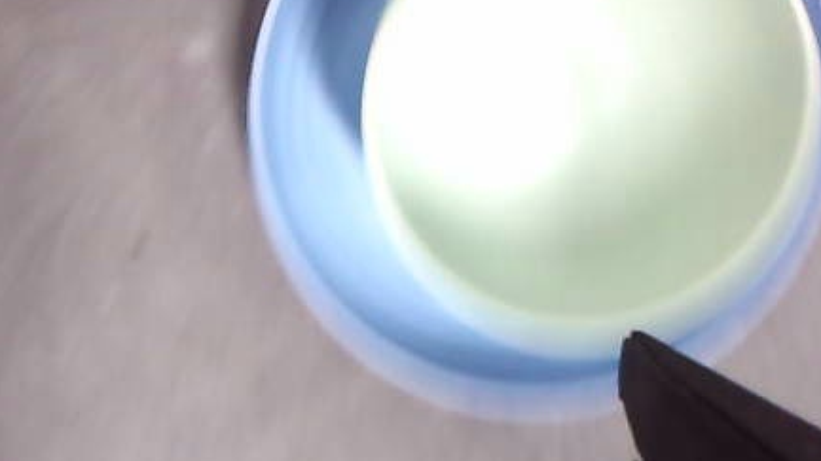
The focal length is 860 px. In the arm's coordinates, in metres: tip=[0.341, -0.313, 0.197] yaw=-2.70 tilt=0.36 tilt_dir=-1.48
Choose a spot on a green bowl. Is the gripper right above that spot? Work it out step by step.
Green bowl: pixel (592, 78)
Where the gripper would land: (246, 233)
Error right in the picture ≈ 0.119 m
Error up in the picture ≈ 0.052 m
Picture right, in the arm's axes = (cos(yaw), sin(yaw)) = (cos(-2.70), sin(-2.70)) = (-0.904, -0.427)
Picture up, in the arm's axes = (-sin(yaw), cos(yaw)) = (0.427, -0.904)
Move = error right × picture right + error up × picture up = 0.119 × (-0.904, -0.427) + 0.052 × (0.427, -0.904) = (-0.085, -0.098) m
Goal = tip + move = (0.341, -0.313) + (-0.085, -0.098) = (0.256, -0.411) m
Distance to move = √((-0.085)² + (-0.098)²) = 0.130 m
Lined up (within 0.02 m)? 0.130 ≥ 0.02, so no
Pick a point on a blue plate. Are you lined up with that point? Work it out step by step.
Blue plate: pixel (336, 249)
Where the gripper would land: (246, 233)
Error right in the picture ≈ 0.029 m
Error up in the picture ≈ -0.005 m
Picture right, in the arm's axes = (cos(yaw), sin(yaw)) = (cos(-2.70), sin(-2.70)) = (-0.904, -0.427)
Picture up, in the arm's axes = (-sin(yaw), cos(yaw)) = (0.427, -0.904)
Move = error right × picture right + error up × picture up = 0.029 × (-0.904, -0.427) + (-0.005) × (0.427, -0.904) = (-0.028, -0.008) m
Goal = tip + move = (0.341, -0.313) + (-0.028, -0.008) = (0.313, -0.321) m
Distance to move = √((-0.028)² + (-0.008)²) = 0.029 m
Lined up (within 0.02 m)? 0.029 ≥ 0.02, so no
